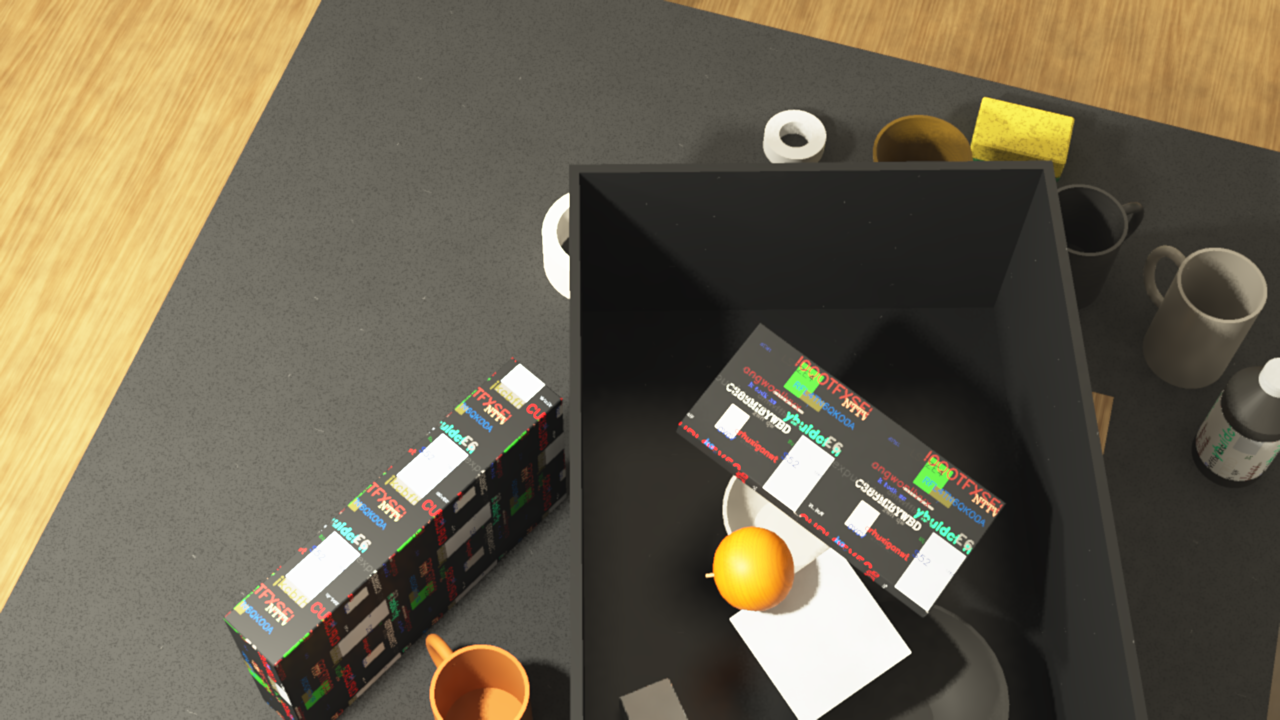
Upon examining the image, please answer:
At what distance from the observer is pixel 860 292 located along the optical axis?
1.629 metres

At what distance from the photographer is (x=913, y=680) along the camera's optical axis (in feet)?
4.815

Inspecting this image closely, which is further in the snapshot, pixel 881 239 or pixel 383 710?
pixel 881 239

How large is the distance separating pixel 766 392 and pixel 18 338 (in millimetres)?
1520

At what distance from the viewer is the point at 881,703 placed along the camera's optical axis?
4.785 feet

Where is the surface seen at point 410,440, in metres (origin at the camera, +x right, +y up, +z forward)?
(-0.204, -0.071, 1.580)

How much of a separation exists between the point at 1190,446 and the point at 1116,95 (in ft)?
4.431

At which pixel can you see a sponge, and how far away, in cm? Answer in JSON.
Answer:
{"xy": [1021, 134], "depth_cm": 172.2}

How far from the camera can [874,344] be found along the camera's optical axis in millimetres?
1635

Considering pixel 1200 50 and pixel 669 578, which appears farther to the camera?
pixel 1200 50

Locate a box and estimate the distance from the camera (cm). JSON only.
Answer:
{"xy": [405, 549], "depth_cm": 134.2}

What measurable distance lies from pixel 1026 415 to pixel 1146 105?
1.428m

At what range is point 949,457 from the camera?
1.578 meters

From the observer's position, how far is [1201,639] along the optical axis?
149.9 centimetres

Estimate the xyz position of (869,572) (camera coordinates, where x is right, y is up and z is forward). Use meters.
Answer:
(0.178, -0.165, 1.382)

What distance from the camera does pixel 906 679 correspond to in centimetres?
146.8

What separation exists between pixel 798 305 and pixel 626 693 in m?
0.405

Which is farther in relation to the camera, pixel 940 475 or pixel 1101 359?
pixel 1101 359

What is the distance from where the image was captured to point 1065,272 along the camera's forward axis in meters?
1.419
